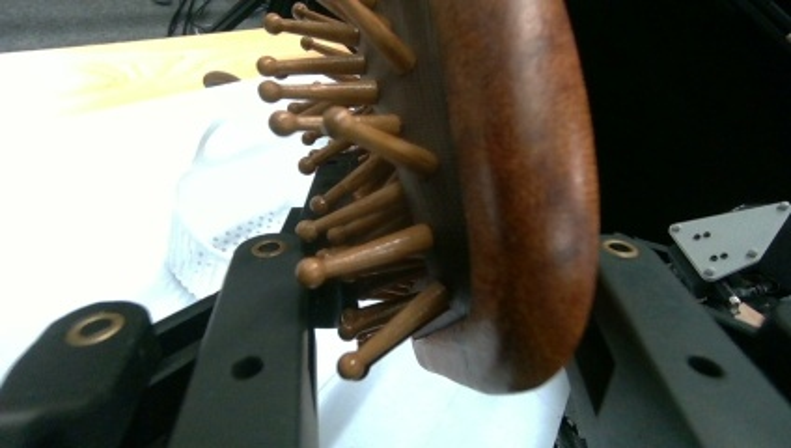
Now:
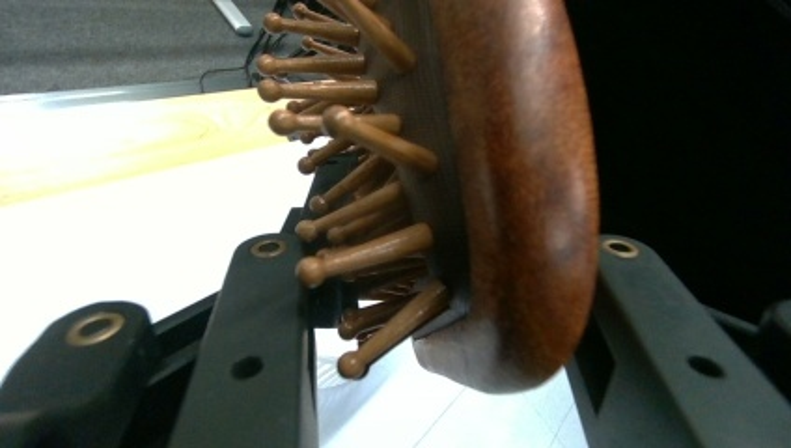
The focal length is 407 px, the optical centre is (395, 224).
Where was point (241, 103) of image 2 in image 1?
[150, 53]
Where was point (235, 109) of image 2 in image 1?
[144, 59]
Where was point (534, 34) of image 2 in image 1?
moved
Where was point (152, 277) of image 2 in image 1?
[66, 219]
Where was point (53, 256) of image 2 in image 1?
out of view
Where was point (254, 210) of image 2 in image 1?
[173, 153]
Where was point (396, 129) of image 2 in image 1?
on the gripper
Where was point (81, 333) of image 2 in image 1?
on the gripper
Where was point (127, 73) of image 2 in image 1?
[31, 48]
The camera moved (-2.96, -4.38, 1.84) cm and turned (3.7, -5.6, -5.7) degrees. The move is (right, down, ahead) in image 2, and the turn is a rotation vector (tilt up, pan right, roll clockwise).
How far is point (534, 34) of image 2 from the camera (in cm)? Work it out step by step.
In image 1: it moved, so can't triangulate
Depth: about 5.3 cm
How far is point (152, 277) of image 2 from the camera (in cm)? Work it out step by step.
In image 1: (66, 219)
Lens distortion: small
Corrected for the turn = (66, 219) rotated by (-3.7, 5.6, 5.7) degrees = (128, 216)
Disparity in y = 216 - 277 = -61 px
Pixels from centre = 216 - 224 = -8 px
Depth = (focal length * move down - pixels from centre * move ahead) / disparity = (407 * (-4.38) - (-8) * 1.84) / (-61) = (-1782.66 - (-14.72)) / (-61) = -1767.94 / (-61) = 29.0 cm
